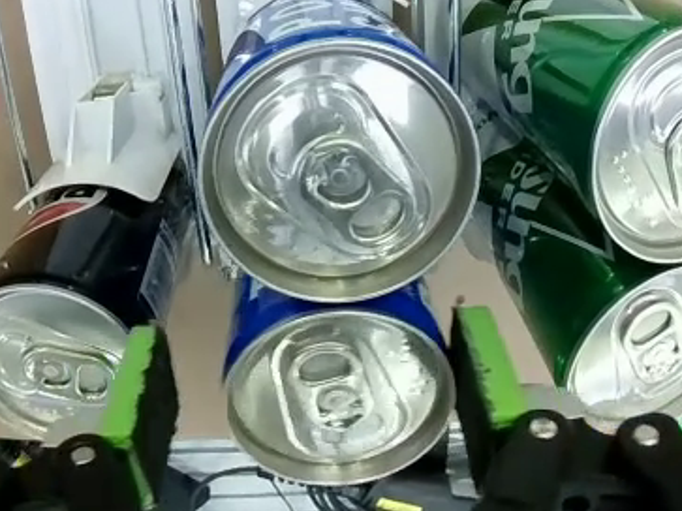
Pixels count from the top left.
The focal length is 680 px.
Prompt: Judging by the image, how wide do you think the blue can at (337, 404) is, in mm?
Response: 50 millimetres

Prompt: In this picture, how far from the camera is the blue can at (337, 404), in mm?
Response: 144 millimetres

